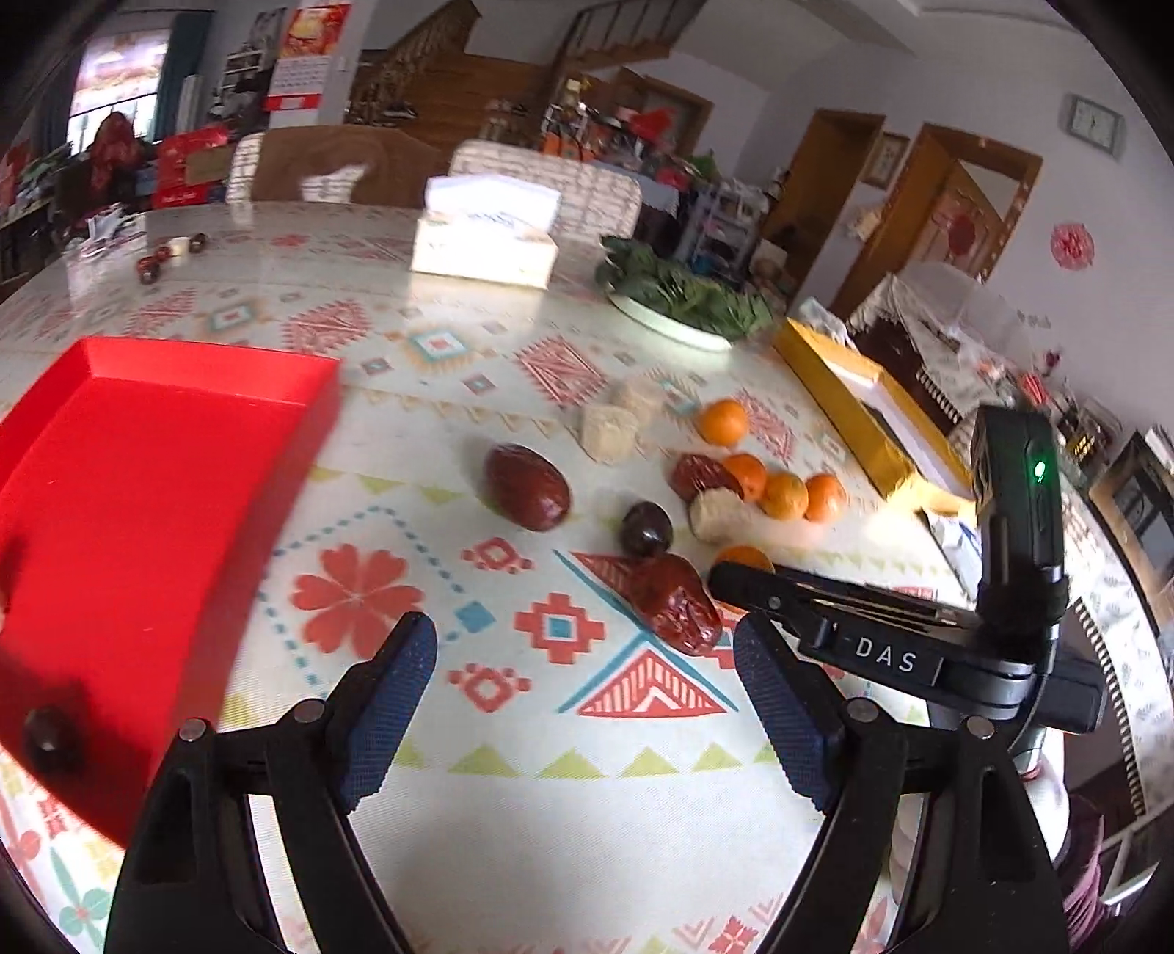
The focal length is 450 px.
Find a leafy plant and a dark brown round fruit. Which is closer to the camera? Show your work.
Leafy plant: at (662, 286), depth ≈ 43.6 cm
Dark brown round fruit: at (646, 531), depth ≈ 20.8 cm
Depths: 20.8 < 43.6
Answer: dark brown round fruit
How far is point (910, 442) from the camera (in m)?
0.522
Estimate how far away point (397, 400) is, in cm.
24.9
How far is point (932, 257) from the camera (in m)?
1.979
